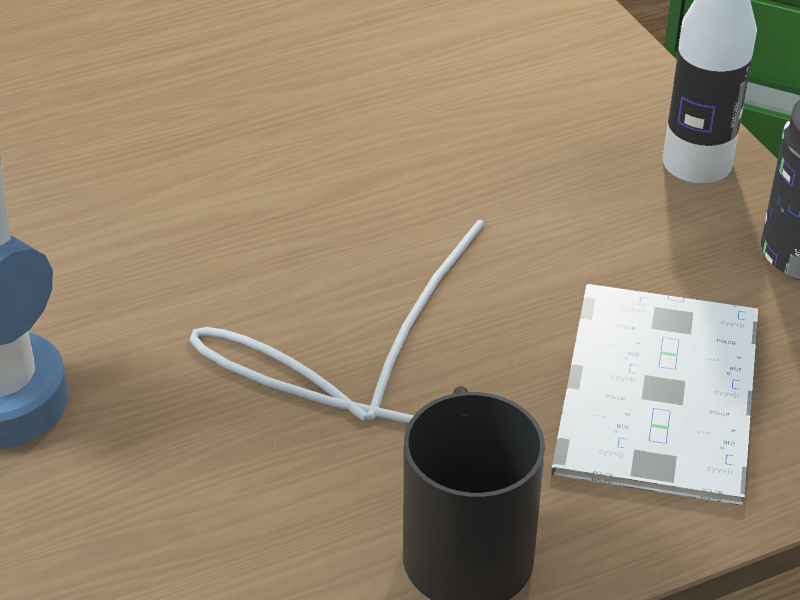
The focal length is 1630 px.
Query: Need depth of the book at pixel (659, 395) from the camera.
Result: 119cm
Query: what is distance of the surface at (209, 189) to the camera
Result: 138cm
Query: Can you estimate how far the surface at (112, 318) is from the book at pixel (659, 395)?
Result: 42cm
Query: What's the range from the camera to the mug at pixel (466, 525)?
Result: 100cm
Query: Can you tell me which is farther away, the surface at (477, 249) or the surface at (502, 460)?
Result: The surface at (477, 249)
Query: What's the distance to the surface at (112, 318) from the camera position?
Result: 126cm
Query: Estimate the distance that separates the mug at pixel (466, 525) and the surface at (477, 249).
Result: 37cm
Query: Tell me how far into the scene the surface at (475, 596) sits, measured from the camera.
Result: 105cm
